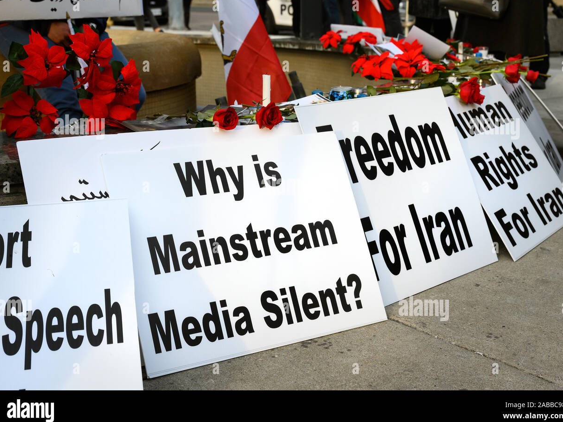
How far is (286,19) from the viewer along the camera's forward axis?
35.7 ft

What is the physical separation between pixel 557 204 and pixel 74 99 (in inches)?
113

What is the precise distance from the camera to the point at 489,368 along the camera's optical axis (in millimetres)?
2384

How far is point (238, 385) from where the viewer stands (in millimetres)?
2253

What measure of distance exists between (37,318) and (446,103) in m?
2.30

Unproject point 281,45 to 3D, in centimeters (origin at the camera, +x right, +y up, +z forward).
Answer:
(0, 184, 721)

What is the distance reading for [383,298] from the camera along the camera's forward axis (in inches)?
112

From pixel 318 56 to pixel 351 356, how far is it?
16.1 ft

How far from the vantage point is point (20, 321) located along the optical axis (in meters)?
2.11

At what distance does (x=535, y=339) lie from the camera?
260 cm

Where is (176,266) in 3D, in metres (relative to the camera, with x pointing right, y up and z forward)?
(-0.39, -0.20, 2.40)

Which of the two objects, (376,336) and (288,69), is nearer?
(376,336)

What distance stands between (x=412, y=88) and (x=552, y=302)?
150cm

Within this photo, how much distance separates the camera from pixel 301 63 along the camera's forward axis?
23.2ft

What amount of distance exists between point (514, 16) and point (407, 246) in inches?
111

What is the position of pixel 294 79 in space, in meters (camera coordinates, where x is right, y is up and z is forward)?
(0.09, 0.95, 4.68)

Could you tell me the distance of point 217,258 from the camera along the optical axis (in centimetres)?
248

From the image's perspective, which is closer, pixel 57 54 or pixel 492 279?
pixel 57 54

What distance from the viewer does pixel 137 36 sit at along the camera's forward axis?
5744 millimetres

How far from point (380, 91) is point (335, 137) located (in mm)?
1052

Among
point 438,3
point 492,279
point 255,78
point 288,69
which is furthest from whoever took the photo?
point 288,69
